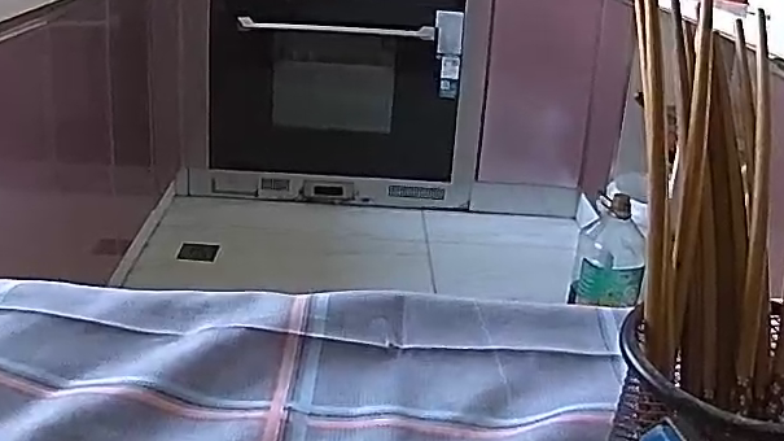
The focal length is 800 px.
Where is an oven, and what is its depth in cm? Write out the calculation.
Position in the image: (338, 73)
Edges: (207, 66), (481, 86)
Span in pixels = sqrt((481 - 207)^2 + (86 - 66)^2) = 275 px
Real span ≈ 81.5 cm
Distance from the camera = focal length * real span / span in pixels = 800 * 81.5 / 275 = 237.1 cm
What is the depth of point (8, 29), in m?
1.13
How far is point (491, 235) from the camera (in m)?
2.30
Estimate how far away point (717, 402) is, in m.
0.24
